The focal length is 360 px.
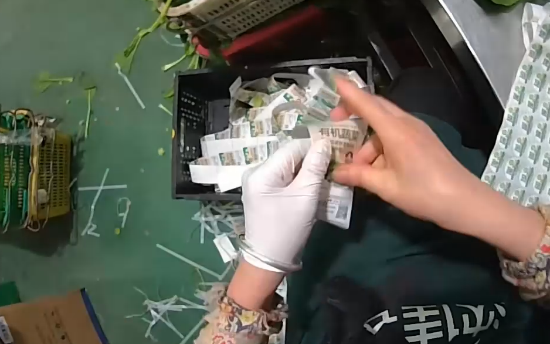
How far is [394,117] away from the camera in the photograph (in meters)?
0.258

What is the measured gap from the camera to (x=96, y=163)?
4.519ft

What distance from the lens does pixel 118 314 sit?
138.9 cm

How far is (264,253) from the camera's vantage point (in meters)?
0.277

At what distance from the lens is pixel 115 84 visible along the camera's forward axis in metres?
1.360

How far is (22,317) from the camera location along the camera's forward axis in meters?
1.037

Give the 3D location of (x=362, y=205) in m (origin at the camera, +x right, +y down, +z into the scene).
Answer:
(0.100, 0.040, 0.407)

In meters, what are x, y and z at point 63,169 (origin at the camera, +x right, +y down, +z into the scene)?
(-0.919, 0.005, 1.376)

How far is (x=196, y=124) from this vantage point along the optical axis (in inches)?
47.05

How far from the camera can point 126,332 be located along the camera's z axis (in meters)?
1.352

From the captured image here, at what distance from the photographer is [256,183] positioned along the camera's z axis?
0.273 m

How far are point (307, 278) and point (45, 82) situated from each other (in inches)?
66.00

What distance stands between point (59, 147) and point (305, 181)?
56.28 inches

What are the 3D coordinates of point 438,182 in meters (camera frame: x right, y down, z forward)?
(0.115, 0.009, 0.237)
